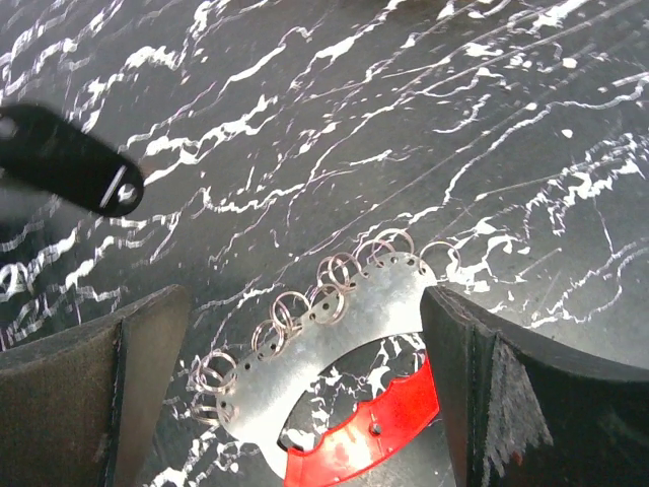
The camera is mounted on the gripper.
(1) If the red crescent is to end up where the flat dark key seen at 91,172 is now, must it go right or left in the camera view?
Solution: left
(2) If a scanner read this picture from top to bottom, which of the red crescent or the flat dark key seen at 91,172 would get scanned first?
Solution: the flat dark key
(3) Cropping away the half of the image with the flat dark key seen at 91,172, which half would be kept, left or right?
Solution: right
